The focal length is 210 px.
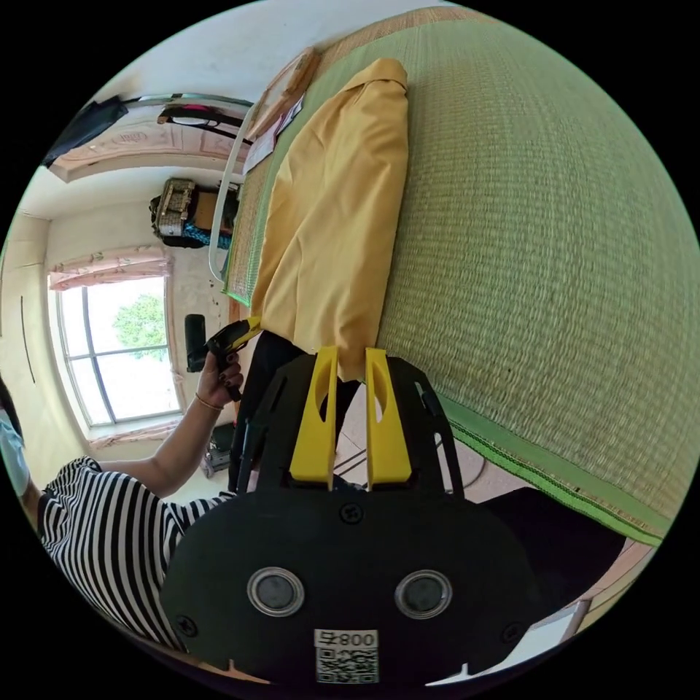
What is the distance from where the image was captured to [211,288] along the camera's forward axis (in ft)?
7.565

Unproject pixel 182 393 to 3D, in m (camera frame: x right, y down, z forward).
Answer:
(-2.650, 0.588, 2.521)

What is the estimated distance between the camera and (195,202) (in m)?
1.352

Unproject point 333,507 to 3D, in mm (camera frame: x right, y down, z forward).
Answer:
(-5, 41, 47)

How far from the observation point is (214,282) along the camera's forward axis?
2.298 meters

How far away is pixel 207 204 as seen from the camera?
1473 millimetres

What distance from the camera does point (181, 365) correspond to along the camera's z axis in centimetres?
240.0

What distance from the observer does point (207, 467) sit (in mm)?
2329

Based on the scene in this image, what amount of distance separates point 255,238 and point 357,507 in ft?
2.179

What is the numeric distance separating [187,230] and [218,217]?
1653mm

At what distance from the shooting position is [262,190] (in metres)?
0.486

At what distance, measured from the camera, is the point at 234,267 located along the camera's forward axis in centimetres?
67.2

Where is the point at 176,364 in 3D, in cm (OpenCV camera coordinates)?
(-258.9, 13.9, 235.1)

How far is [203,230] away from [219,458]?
3105mm

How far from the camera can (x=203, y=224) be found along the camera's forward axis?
5.161 ft
